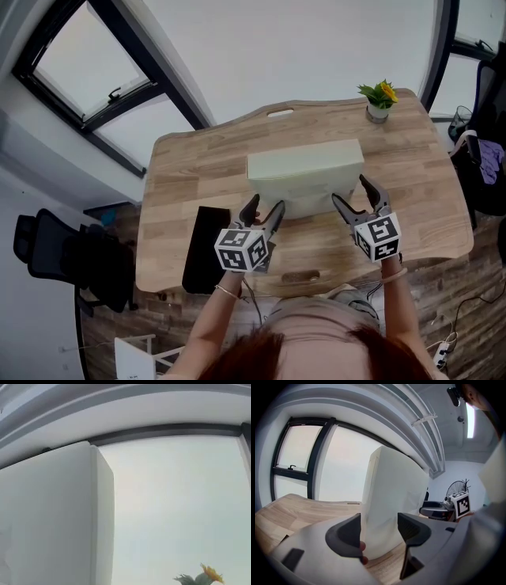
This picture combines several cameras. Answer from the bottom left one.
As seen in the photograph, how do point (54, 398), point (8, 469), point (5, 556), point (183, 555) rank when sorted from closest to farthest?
point (5, 556)
point (8, 469)
point (183, 555)
point (54, 398)

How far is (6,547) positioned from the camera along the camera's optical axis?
6.8 centimetres

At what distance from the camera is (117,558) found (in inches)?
33.23

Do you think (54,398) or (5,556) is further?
(54,398)

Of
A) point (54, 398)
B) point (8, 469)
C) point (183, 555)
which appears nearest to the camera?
point (8, 469)

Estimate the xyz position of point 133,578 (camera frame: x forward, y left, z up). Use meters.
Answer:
(0.789, -0.096, -0.587)

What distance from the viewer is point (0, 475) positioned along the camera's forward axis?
0.285ft

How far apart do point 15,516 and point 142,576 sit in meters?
0.928

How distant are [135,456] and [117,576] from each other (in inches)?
34.18

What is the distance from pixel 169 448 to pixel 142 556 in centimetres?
78.3

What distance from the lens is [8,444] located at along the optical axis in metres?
0.947

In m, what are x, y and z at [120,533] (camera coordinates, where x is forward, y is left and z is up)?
(0.904, 0.019, -0.322)

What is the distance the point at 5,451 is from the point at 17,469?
142.8 centimetres

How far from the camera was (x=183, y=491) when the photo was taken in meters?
0.968

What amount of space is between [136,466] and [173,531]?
0.510m

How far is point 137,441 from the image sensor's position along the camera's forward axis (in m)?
1.152

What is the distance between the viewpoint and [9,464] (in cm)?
122.0

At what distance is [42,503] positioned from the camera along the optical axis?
9.1cm

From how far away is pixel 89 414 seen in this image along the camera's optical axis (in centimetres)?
91.5

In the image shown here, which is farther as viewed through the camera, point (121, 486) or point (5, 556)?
point (121, 486)

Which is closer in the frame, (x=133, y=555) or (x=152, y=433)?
(x=133, y=555)

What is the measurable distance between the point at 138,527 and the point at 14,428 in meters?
1.388

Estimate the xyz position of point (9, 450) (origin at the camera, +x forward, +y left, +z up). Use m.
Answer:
(1.019, 1.057, 0.412)
